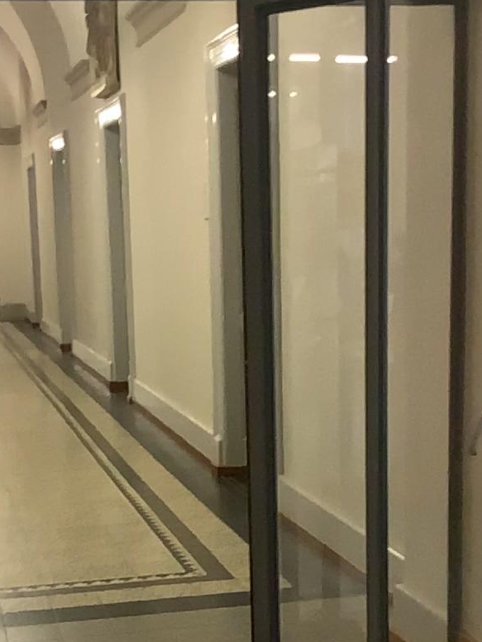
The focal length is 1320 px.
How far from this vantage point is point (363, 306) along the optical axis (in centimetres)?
390

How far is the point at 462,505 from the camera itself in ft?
11.4

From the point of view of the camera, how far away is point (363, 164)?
3.98 m

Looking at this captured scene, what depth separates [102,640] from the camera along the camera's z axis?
4651mm
